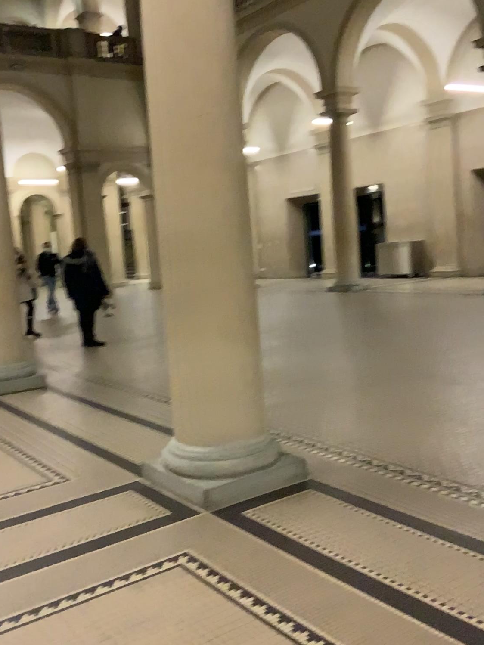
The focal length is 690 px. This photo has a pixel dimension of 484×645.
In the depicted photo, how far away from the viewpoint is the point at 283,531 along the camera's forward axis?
3385 mm

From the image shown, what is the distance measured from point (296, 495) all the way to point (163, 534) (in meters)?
0.81

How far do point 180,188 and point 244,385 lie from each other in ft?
3.82

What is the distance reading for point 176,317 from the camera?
3826 millimetres

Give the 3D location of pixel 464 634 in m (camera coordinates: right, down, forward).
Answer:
(0.76, 1.07, 2.44)

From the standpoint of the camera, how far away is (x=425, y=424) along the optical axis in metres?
4.81

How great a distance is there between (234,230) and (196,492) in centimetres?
145

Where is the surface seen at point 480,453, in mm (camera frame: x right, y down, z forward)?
(1434, 786, 4236)

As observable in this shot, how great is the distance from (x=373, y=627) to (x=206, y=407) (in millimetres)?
1617

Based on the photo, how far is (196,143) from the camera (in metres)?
3.69

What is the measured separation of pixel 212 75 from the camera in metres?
3.71

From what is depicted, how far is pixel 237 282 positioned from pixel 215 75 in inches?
44.8

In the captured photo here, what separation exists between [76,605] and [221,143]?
7.82 ft

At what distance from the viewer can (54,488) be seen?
4158 millimetres

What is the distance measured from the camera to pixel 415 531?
130 inches

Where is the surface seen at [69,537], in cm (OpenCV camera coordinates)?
(-86, 107, 344)

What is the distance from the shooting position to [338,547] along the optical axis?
10.4ft

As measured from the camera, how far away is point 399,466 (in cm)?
418
